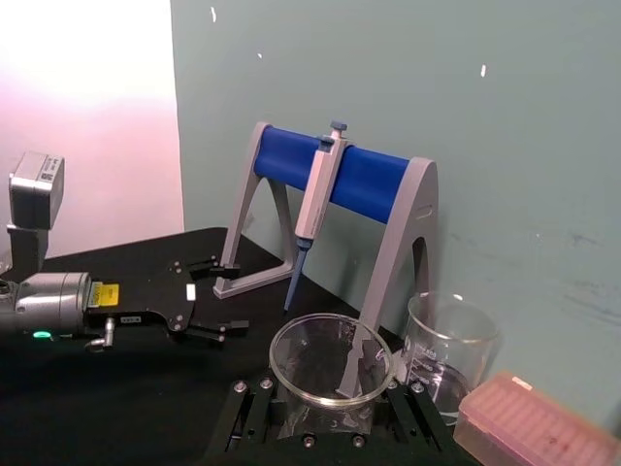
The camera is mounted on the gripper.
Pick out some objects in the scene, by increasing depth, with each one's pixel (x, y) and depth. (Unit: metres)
- pink pipette tip box: [504, 421]; 0.360 m
- blue and gray pipette stand: [401, 194]; 0.378 m
- white and blue pipette: [326, 163]; 0.430 m

